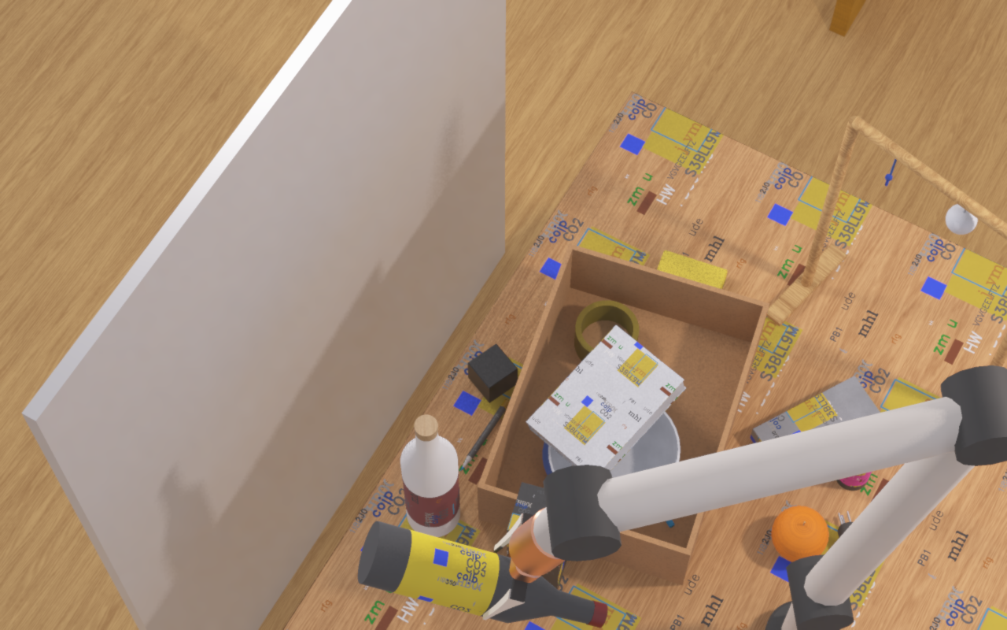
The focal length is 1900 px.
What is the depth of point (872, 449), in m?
1.94
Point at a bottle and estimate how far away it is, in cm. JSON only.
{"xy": [461, 577], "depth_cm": 221.8}
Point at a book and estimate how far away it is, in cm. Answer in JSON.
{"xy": [606, 402], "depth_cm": 262.4}
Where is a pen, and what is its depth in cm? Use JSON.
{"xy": [486, 432], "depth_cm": 272.9}
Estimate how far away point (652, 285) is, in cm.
275.4
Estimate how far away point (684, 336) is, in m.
2.81
